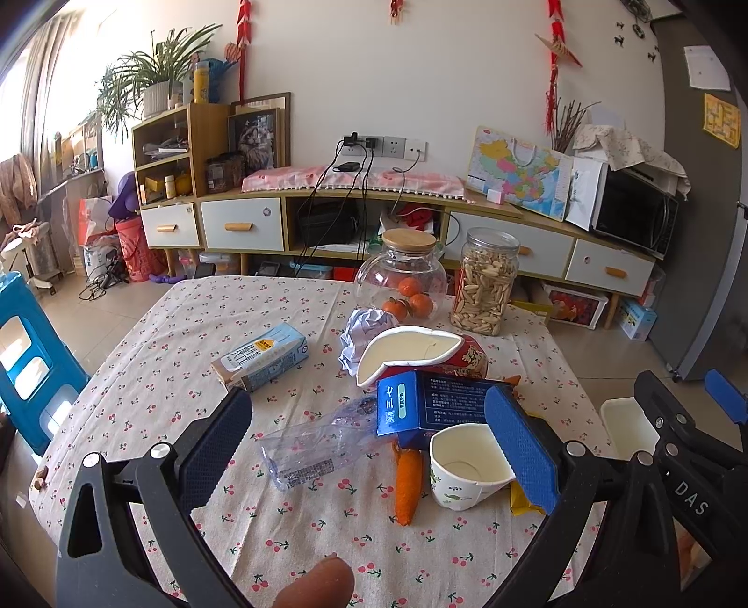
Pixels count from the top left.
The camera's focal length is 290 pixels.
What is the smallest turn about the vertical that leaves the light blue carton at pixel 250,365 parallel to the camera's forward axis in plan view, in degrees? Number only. 39
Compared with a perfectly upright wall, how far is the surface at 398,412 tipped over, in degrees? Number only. 55
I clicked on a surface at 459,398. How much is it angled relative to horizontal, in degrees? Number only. 17
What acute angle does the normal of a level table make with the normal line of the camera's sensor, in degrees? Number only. 58
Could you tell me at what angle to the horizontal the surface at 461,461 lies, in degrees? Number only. 52
